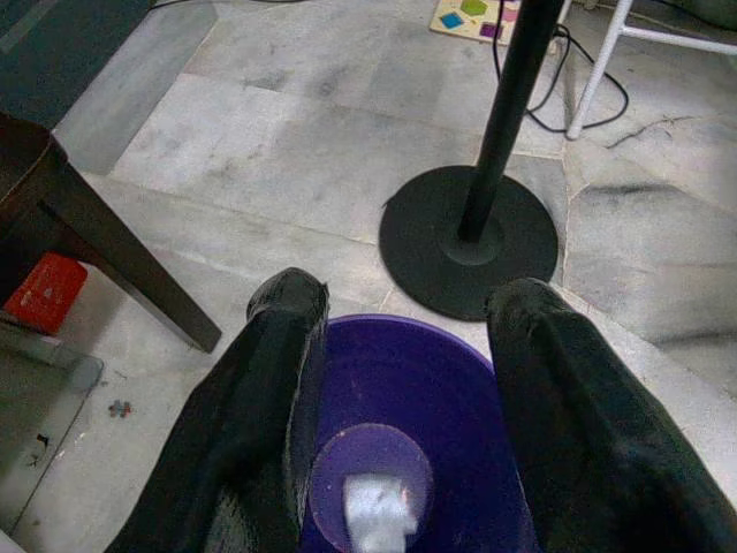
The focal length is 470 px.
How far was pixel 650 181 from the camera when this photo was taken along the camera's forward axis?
0.831m

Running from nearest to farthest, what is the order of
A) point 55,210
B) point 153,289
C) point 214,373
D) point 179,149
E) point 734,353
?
point 214,373
point 55,210
point 153,289
point 734,353
point 179,149

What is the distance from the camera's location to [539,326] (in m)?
0.075

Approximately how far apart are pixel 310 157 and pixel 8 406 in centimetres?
60.0

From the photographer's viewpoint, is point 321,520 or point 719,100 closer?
point 321,520

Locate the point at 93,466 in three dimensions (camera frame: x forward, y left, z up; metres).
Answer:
(0.637, 0.385, -0.268)

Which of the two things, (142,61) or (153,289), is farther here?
(142,61)

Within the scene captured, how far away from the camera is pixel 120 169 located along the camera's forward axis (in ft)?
2.754

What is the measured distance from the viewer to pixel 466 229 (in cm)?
73.0

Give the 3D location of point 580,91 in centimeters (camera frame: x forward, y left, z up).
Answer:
(90.5, -41.3, 35.7)

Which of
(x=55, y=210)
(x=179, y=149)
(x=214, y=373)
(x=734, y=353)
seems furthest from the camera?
(x=179, y=149)

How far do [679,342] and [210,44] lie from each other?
1037 mm

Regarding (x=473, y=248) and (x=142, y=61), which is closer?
(x=473, y=248)

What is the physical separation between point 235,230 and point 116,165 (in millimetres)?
274

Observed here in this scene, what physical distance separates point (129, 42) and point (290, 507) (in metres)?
1.152

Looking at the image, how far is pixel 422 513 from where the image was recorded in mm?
592

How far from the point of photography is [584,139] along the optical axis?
0.866 meters

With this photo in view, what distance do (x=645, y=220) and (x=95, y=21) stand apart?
108.3cm

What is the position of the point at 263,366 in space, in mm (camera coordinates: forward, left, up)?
(65, 15, -13)

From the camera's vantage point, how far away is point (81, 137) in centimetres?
86.6

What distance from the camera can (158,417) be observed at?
0.662 meters

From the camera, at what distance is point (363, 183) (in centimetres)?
82.1

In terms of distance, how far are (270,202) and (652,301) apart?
25.72 inches
